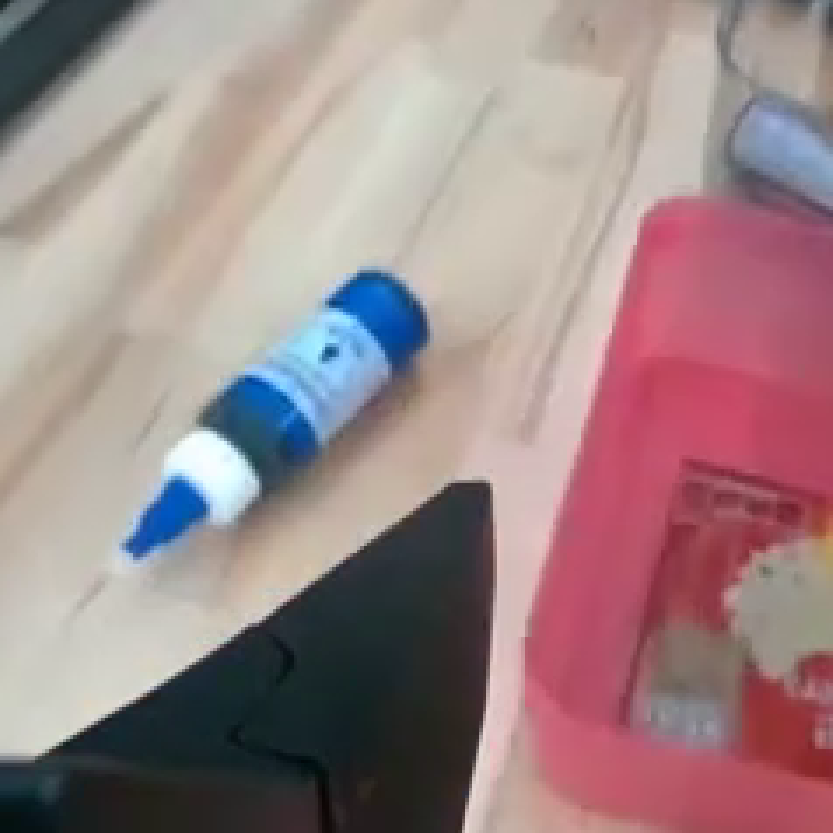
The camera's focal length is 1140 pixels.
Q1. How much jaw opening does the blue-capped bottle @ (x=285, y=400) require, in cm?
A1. About 3.4 cm across.

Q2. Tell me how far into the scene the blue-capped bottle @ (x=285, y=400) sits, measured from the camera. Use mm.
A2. 349 mm, roughly.

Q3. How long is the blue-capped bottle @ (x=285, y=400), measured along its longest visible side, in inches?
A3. Somewhere around 4.7 in.

